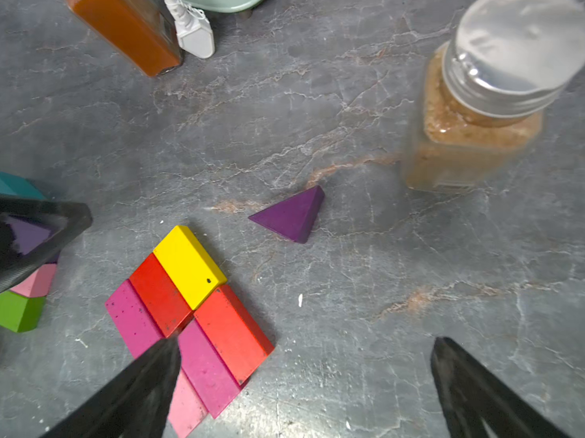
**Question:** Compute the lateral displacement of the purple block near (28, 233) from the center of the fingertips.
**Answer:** Left: 270 millimetres

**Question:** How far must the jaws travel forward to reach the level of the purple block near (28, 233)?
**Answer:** 151 millimetres

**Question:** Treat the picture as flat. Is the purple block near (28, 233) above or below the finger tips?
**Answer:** Above

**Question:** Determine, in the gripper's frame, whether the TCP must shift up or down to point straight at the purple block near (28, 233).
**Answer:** Down

